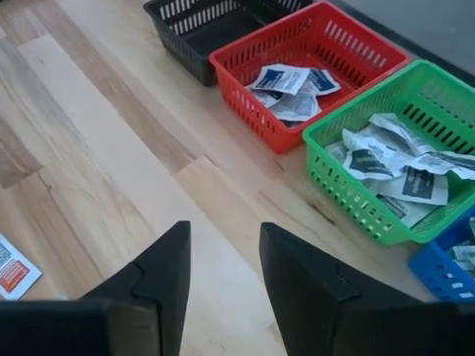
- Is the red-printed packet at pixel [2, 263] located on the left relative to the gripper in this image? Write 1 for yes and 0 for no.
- 1
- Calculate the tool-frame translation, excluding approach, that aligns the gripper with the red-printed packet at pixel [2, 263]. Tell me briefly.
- Move the gripper 167 millimetres left and 100 millimetres down.
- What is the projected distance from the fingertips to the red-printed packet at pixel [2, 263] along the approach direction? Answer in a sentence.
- Along the tool axis, the red-printed packet at pixel [2, 263] sits beyond the tool tip by 122 millimetres.
